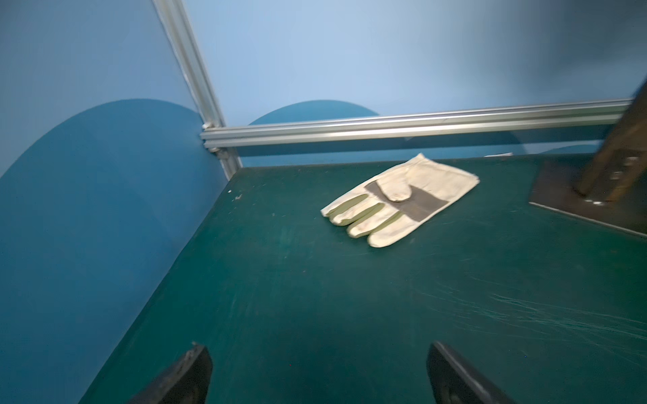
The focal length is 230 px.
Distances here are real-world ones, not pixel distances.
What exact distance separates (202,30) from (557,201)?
632 millimetres

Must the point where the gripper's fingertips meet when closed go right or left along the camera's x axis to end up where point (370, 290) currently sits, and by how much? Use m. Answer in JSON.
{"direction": "right", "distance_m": 0.060}

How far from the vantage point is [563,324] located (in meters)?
0.226

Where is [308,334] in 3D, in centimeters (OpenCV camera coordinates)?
(-1.2, 12.2, 24.4)

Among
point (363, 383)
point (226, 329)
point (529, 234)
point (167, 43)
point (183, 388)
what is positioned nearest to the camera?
point (183, 388)

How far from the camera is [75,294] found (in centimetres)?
26.2

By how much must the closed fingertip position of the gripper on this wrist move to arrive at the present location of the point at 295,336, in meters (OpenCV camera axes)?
(-0.027, 0.074, 0.149)

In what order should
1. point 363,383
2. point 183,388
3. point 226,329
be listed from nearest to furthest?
point 183,388 → point 363,383 → point 226,329

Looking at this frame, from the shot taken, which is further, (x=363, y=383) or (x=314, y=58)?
(x=314, y=58)

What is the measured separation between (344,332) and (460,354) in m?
0.113

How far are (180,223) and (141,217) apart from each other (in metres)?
0.068

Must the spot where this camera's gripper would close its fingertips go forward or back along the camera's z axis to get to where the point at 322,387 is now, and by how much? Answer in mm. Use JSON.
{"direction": "forward", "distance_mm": 115}

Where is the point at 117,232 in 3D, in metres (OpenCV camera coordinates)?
(-0.278, 0.025, 0.310)

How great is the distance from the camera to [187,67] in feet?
1.376

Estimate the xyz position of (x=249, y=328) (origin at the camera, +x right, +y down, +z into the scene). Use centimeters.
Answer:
(-7.9, 12.2, 25.6)

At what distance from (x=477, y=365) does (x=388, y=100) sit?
0.406 metres

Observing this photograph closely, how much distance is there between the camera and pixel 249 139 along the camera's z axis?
46.8 centimetres

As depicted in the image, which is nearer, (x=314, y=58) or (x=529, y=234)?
(x=529, y=234)

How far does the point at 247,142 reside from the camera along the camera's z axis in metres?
0.468

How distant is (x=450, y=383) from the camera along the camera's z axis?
7.9cm

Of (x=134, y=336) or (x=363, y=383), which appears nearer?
(x=363, y=383)

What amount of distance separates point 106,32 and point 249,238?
31.9 centimetres

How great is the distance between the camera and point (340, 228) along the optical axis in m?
0.346

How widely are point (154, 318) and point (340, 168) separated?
0.369m

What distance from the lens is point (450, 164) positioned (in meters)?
0.431

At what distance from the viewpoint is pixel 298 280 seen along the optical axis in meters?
0.292

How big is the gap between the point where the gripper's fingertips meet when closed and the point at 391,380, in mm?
162
